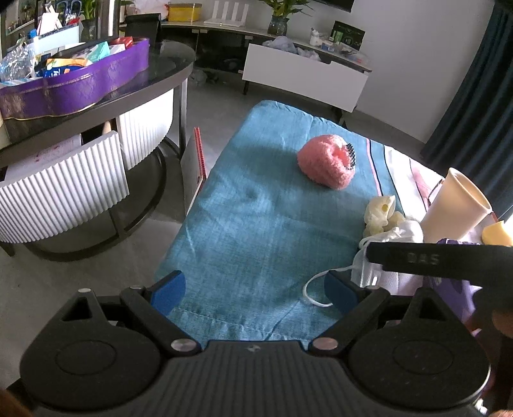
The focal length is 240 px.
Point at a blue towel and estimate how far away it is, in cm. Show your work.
Location: (260, 227)
Endpoints: (196, 199), (338, 267)
Size in the image = sqrt((338 - 196)^2 + (267 - 199)^2) = 157 px
Actual size: about 16.9 cm
Depth = focal length * actual size / size in the image = 240 * 16.9 / 157 = 25.8 cm
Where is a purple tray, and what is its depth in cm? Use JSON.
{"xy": [114, 70], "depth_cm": 25.6}
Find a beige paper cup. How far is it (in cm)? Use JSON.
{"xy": [458, 207], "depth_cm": 22.5}
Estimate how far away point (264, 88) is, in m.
1.47
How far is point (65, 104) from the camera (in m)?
0.21
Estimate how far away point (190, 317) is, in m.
0.17
